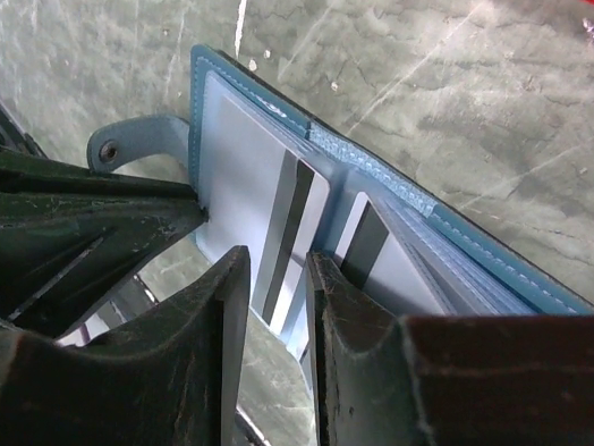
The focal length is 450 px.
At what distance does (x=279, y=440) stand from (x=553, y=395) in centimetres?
23.8

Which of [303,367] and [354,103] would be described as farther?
[303,367]

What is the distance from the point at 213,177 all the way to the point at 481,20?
0.370ft

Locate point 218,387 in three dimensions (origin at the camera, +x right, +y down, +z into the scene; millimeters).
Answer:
(-17, 34, 95)

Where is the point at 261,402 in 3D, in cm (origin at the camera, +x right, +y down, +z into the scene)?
(-1.9, 9.5, 24.2)

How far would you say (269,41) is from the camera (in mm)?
138

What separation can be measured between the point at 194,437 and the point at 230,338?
0.04 meters

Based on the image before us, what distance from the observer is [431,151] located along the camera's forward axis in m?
0.11

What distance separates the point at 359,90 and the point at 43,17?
0.24 metres

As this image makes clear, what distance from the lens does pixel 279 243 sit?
15.8 cm

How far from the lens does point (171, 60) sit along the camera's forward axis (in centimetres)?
18.1

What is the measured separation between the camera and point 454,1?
3.71 inches

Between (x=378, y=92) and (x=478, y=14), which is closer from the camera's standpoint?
(x=478, y=14)

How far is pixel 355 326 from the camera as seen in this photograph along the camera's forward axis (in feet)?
0.27

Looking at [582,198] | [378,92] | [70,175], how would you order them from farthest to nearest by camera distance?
1. [70,175]
2. [378,92]
3. [582,198]

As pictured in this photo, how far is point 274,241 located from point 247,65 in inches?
2.42

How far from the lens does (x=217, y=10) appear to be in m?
0.15

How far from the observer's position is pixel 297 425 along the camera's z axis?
0.22 m

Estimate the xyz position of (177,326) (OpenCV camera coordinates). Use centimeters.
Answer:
(-2.2, 1.9, 8.2)

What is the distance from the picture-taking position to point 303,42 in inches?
5.06

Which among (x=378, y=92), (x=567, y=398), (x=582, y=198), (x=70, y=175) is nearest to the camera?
(x=567, y=398)

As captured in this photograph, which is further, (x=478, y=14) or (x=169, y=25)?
(x=169, y=25)
